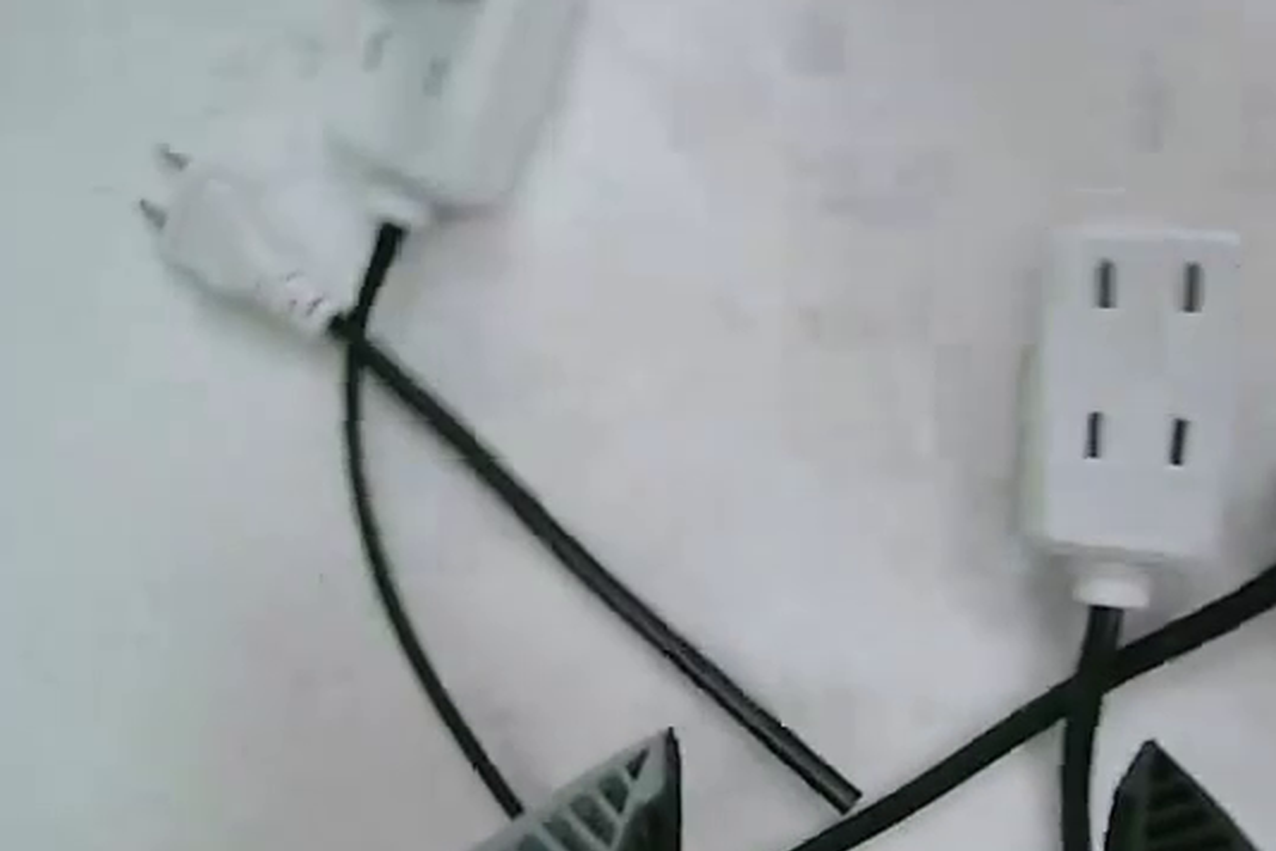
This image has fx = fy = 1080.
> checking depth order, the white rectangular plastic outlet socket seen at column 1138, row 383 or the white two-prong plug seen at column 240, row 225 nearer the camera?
white rectangular plastic outlet socket
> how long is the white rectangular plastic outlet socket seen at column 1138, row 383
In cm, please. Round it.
5
